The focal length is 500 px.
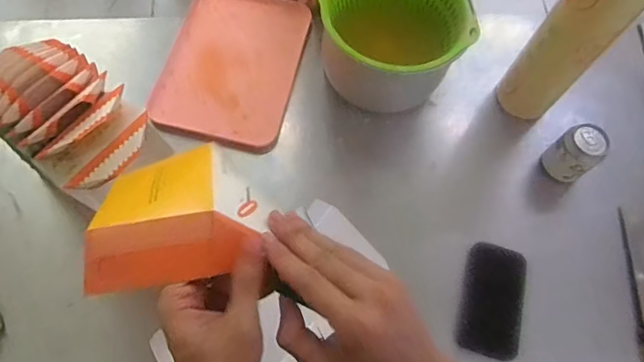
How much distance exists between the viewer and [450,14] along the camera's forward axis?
799 millimetres

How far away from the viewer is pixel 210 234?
0.358 meters

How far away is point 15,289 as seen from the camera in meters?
0.690

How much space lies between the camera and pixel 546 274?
2.589 feet

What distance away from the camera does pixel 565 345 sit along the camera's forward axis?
0.757 meters

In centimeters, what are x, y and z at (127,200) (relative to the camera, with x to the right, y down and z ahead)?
(-14.4, 1.4, 36.7)

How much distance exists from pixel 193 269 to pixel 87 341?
16.77 inches

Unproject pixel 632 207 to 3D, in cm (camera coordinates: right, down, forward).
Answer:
(50.3, 4.2, 84.0)

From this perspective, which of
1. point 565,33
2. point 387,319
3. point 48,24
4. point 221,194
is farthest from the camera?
point 48,24

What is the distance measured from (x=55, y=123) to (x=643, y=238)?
854 mm

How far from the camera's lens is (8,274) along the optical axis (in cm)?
69.9

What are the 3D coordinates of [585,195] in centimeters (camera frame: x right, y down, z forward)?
(42.6, 2.2, 83.3)

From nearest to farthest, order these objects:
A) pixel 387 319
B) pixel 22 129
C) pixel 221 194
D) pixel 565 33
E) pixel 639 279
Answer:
pixel 387 319, pixel 221 194, pixel 22 129, pixel 565 33, pixel 639 279

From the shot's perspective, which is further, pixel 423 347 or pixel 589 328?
pixel 589 328

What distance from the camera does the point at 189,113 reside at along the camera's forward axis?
0.814 meters

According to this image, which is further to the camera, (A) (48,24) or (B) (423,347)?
(A) (48,24)

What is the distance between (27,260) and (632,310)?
2.870 ft

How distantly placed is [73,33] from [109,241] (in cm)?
70.9

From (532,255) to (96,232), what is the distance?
67.0 cm

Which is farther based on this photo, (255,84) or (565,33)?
(255,84)

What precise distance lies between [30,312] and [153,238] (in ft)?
1.487

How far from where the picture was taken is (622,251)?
799 mm

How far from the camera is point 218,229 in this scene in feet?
1.176
